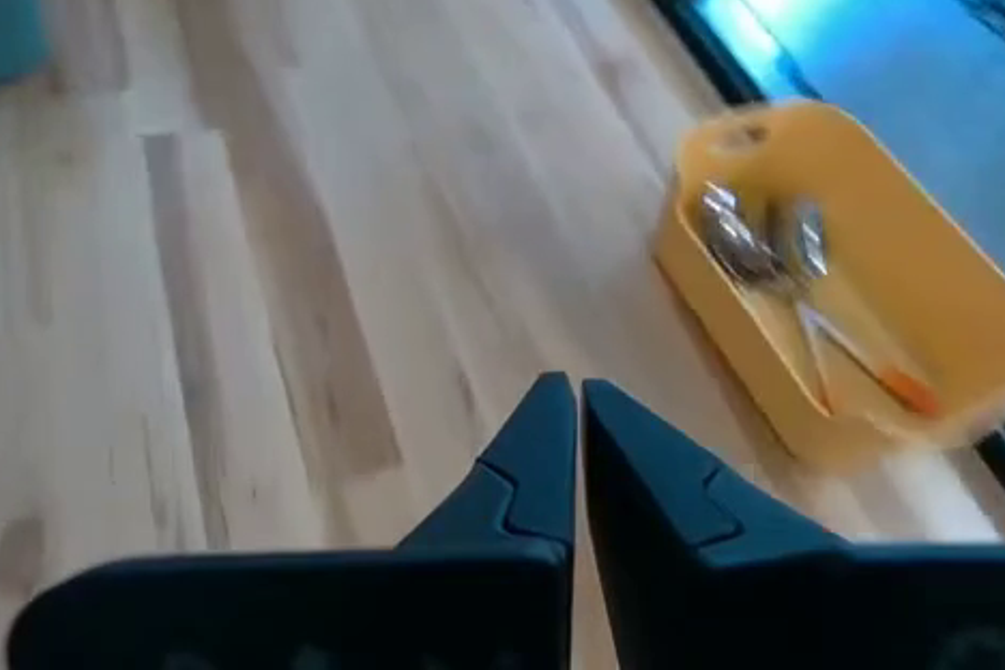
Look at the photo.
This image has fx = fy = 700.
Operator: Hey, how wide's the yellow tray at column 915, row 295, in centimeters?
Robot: 21 cm.
